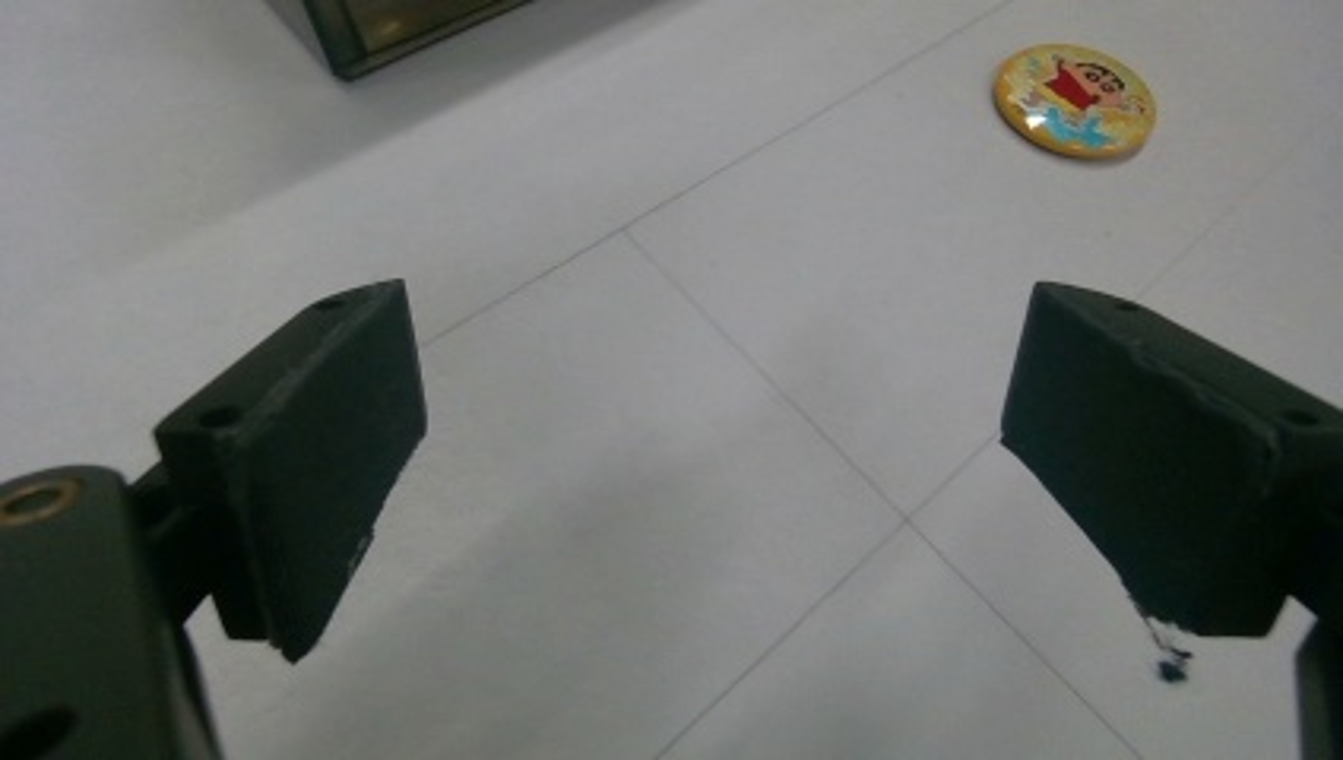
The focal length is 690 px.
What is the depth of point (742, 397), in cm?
14.6
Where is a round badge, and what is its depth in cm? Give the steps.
Position in the image: (1075, 102)
Edge pixels: (999, 82), (1153, 120)
Size in pixels = sqrt((1153 - 999)**2 + (120 - 82)**2) = 159 px
Actual size ~ 4.2 cm
Depth = focal length * actual size / size in pixels = 690 * 4.2 / 159 = 18.2 cm
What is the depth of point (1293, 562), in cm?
6.2
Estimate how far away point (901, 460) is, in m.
0.141
